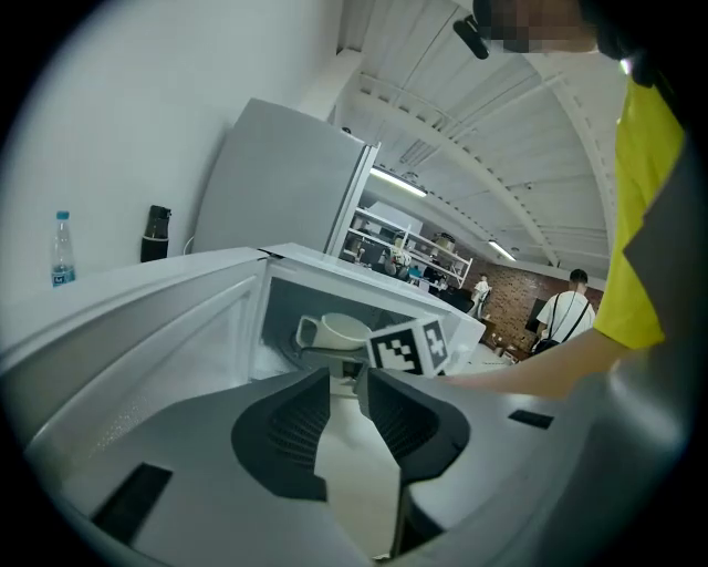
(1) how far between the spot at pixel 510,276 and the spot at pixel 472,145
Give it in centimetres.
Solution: The 3D distance between the spot at pixel 510,276 and the spot at pixel 472,145 comes to 394.9 centimetres.
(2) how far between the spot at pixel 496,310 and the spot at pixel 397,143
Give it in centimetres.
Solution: The 3D distance between the spot at pixel 496,310 and the spot at pixel 397,143 comes to 487.1 centimetres.
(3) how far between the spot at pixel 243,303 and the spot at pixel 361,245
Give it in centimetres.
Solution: The 3D distance between the spot at pixel 243,303 and the spot at pixel 361,245 comes to 279.4 centimetres.
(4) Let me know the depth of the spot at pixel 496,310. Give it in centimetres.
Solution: Seen from the camera, the spot at pixel 496,310 lies at a depth of 396.9 centimetres.
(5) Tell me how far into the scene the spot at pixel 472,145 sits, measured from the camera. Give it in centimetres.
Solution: Along the camera's viewing axis, the spot at pixel 472,145 is 150.2 centimetres out.
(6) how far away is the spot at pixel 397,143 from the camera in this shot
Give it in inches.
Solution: The spot at pixel 397,143 has a depth from the camera of 84.9 inches.
